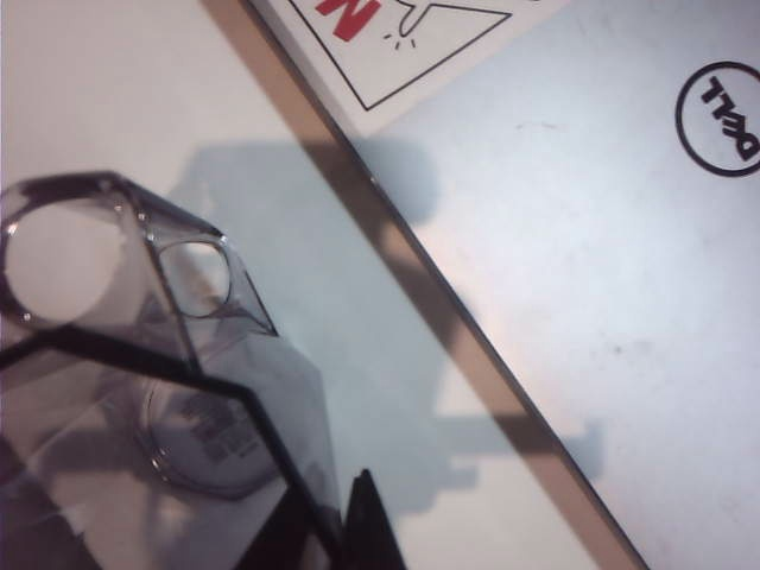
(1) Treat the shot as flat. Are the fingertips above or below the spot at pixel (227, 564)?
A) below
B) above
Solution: B)
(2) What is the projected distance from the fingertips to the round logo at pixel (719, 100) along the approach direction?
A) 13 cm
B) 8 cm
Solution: A)
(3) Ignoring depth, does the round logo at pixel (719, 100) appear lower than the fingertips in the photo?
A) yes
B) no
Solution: B)
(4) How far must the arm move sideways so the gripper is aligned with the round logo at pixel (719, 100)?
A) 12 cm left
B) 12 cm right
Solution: B)
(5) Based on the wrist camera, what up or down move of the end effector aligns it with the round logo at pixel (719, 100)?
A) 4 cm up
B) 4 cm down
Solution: A)
